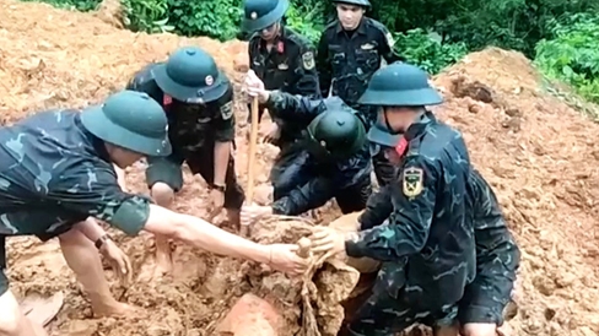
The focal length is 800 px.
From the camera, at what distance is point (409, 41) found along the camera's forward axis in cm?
1378

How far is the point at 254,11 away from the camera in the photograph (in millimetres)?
5062

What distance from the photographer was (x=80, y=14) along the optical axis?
9.90m

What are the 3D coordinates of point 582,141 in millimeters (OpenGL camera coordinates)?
(2556, 236, -7286)

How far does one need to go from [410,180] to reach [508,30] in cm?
1198

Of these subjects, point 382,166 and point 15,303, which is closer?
point 15,303

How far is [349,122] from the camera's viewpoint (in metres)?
4.29

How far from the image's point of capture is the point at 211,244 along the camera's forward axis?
10.7 feet

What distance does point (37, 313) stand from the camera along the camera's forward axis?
3.92 metres

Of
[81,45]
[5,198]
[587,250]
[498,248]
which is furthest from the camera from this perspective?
[81,45]

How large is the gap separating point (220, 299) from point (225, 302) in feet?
0.15

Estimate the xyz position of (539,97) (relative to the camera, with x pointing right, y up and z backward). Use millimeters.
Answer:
(2513, 735, -8472)

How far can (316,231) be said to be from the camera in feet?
12.5

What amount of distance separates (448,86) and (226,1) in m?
5.35

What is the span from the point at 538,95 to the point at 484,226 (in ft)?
17.2

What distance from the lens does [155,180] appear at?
172 inches

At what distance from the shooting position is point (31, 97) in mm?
7254

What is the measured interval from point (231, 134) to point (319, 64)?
193cm

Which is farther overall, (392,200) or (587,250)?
(587,250)

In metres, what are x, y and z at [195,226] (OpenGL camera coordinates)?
(-0.42, -0.24, -3.23)

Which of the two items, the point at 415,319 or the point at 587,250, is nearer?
the point at 415,319

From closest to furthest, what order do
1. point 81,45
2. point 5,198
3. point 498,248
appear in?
point 5,198
point 498,248
point 81,45

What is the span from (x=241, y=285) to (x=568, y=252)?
2.64 meters
